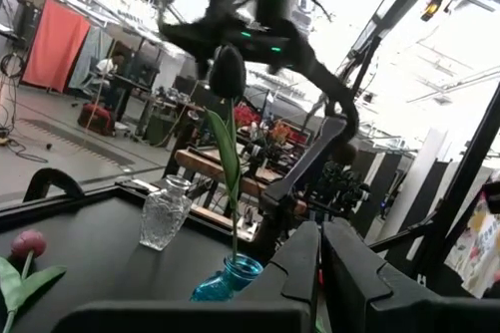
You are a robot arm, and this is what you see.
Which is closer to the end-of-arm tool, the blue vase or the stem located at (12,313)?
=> blue vase
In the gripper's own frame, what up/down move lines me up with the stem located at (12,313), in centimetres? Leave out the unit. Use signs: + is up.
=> -18.0
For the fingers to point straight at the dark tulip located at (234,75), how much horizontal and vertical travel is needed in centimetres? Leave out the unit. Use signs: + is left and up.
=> (+6.4, +4.6)
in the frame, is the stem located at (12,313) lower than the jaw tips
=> yes
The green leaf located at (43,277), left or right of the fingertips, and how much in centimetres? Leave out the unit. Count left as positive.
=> +31.5
